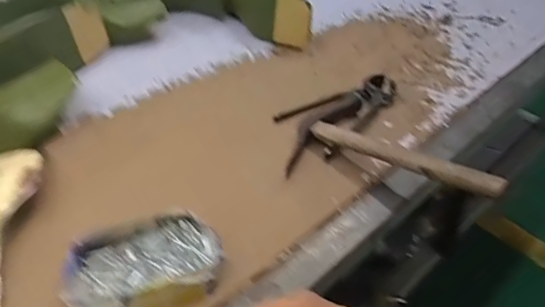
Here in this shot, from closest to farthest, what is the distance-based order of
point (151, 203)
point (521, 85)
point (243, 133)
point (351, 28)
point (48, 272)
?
point (48, 272) < point (151, 203) < point (243, 133) < point (521, 85) < point (351, 28)

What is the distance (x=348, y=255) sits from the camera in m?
0.465

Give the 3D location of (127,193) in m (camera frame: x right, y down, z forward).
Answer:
(-0.151, 0.041, 0.504)

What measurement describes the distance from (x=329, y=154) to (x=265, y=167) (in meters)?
0.074

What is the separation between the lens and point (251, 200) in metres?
0.508

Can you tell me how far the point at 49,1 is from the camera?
1.963ft

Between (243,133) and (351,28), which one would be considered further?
(351,28)

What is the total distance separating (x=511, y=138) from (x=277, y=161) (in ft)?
2.242

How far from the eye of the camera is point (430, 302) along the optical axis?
4.368 ft

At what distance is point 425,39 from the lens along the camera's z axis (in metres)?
0.759

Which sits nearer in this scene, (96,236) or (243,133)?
(96,236)

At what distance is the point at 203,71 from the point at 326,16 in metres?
0.586

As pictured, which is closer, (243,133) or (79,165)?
(79,165)

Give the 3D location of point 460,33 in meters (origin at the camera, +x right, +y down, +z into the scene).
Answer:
(0.308, -0.196, 0.788)

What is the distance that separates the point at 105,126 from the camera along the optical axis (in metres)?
0.570

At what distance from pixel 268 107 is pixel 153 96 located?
0.488 ft

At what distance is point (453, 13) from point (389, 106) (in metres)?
0.329

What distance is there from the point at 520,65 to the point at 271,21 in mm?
367

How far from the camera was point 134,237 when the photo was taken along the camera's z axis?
45.0cm

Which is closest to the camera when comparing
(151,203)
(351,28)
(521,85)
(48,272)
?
(48,272)

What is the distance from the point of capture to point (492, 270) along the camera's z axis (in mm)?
1233

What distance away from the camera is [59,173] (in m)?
0.511

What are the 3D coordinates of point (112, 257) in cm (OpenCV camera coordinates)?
(-14.3, 9.3, 43.7)
